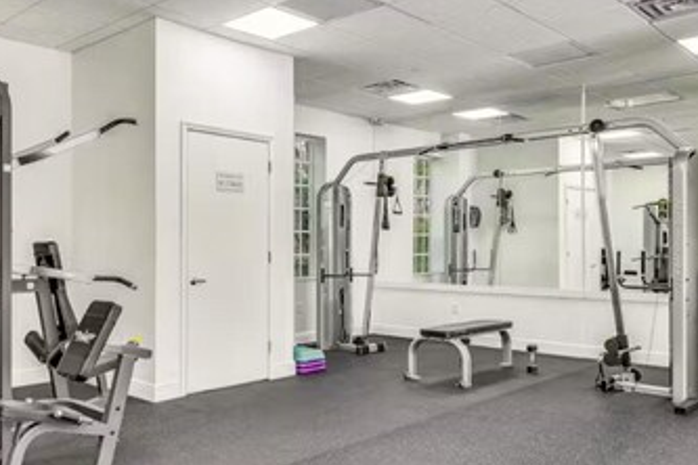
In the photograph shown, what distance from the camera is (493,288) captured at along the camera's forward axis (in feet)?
26.8

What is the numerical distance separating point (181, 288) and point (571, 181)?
563 centimetres

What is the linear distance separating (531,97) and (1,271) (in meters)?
6.55

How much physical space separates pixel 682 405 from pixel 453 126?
553 cm

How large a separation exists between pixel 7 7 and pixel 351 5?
247 centimetres

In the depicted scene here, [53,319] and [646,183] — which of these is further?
[646,183]

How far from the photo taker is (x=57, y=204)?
5707 millimetres

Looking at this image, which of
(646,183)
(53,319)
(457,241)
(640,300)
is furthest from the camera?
(646,183)

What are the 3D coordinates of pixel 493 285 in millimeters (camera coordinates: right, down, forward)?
(1688, 639, 8475)

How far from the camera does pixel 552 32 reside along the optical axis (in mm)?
5826

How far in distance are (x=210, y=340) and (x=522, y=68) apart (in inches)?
156

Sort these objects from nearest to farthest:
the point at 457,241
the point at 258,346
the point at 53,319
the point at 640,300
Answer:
the point at 53,319 → the point at 258,346 → the point at 640,300 → the point at 457,241

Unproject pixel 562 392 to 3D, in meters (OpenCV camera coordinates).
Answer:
(1.67, 1.27, 5.70)

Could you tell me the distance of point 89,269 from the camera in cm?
564

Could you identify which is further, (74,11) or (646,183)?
(646,183)

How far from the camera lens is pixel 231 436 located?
4.21 m

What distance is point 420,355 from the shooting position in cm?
749

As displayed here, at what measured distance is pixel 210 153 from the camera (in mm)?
5532

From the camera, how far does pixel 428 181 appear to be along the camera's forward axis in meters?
9.76

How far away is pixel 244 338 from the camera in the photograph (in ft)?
19.1

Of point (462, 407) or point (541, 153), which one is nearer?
point (462, 407)

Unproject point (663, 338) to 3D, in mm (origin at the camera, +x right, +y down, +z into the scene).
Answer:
(2974, 1017, 6991)

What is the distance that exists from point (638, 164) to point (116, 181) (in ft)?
16.4
